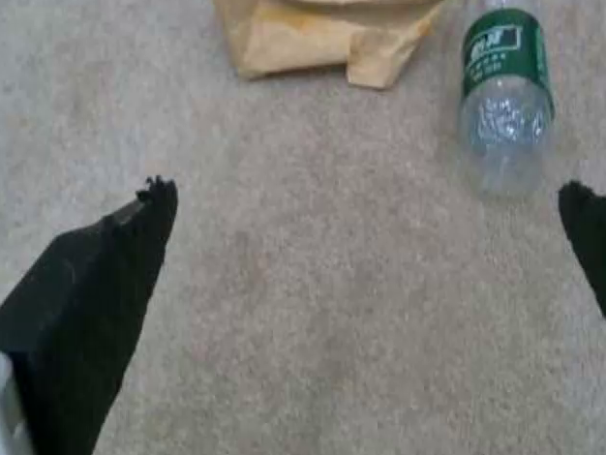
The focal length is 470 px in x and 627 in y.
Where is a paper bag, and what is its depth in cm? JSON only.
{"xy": [331, 6], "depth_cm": 36.3}
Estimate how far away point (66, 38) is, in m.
0.400
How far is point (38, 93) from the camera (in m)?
0.373
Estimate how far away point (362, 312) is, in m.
0.296
